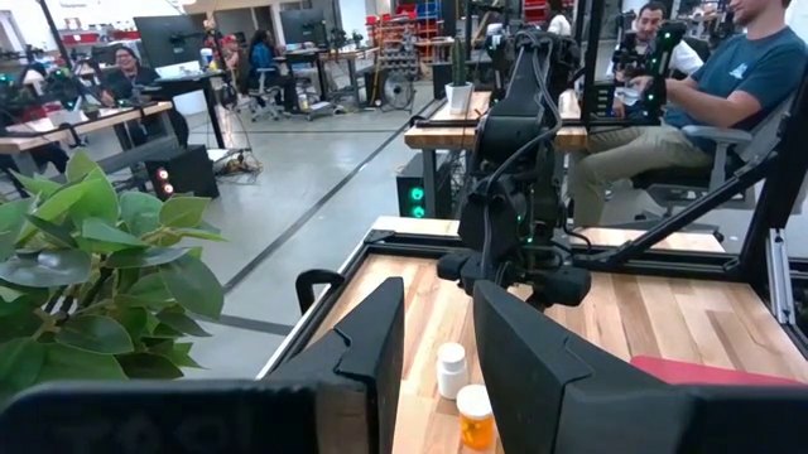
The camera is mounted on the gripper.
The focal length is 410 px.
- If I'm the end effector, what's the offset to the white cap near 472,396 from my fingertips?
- 6.7 centimeters right, then 29.4 centimeters down, then 29.0 centimeters forward.
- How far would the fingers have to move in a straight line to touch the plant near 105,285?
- 18.8 centimeters.
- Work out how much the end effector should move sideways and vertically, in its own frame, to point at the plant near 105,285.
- 16.2 centimeters left, then 4.0 centimeters down.
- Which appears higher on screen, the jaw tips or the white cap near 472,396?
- The jaw tips.
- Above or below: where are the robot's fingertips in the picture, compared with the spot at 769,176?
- Below.
